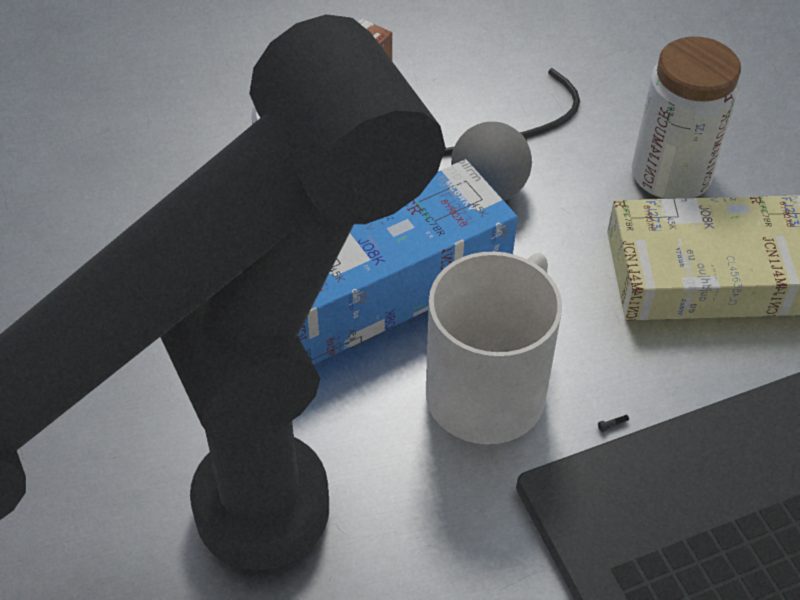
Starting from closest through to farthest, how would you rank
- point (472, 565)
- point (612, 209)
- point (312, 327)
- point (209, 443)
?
1. point (209, 443)
2. point (472, 565)
3. point (312, 327)
4. point (612, 209)

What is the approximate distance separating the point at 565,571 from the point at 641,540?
5.7cm

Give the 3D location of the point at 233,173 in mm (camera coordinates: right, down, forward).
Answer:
(-80, -61, 581)

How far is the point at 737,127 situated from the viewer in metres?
1.074

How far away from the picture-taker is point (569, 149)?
105.5cm

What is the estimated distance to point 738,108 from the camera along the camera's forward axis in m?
1.089

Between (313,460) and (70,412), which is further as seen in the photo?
(70,412)

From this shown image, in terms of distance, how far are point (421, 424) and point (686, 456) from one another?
18.9 cm

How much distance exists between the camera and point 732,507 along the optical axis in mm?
824

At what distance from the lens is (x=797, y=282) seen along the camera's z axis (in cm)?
91.3

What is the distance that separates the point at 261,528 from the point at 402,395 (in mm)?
161

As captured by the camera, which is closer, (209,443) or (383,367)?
(209,443)

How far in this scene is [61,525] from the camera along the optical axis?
82.5cm

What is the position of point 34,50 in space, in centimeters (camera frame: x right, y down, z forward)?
(-34.2, -23.3, 113.2)

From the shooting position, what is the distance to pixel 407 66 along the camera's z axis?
1.121m

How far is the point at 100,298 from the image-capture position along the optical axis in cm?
60.3

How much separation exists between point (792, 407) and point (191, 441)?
0.434 m
